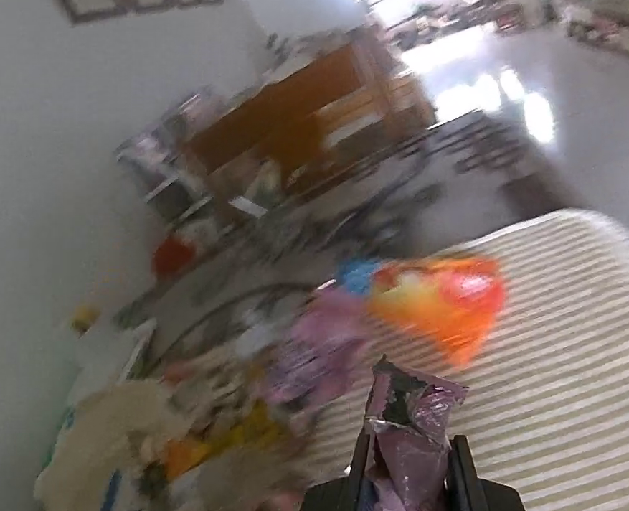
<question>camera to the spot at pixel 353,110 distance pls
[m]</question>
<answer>0.761</answer>
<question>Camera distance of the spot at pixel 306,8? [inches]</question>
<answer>126.5</answer>
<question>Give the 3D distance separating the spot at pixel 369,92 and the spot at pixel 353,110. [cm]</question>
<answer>4.5</answer>
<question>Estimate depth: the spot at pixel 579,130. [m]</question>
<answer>1.875</answer>
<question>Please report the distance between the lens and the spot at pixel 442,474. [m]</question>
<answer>0.090</answer>
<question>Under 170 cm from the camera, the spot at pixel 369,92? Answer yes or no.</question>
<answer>yes</answer>
